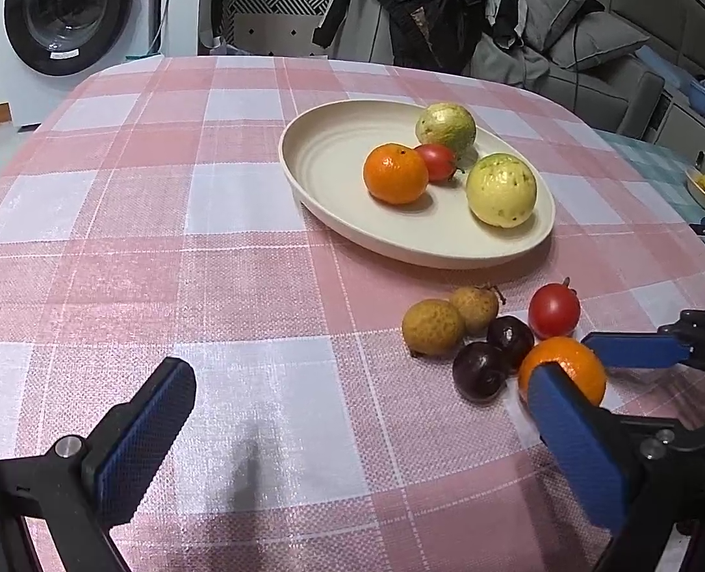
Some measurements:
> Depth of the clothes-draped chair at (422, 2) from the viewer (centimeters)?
86.2 cm.
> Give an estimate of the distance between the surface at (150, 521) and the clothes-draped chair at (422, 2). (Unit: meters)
1.155 m.
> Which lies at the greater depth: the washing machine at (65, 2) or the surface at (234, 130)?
The washing machine at (65, 2).
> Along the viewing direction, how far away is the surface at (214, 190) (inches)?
9.5 in.
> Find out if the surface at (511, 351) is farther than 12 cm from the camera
Yes.
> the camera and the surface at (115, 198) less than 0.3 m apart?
Yes.
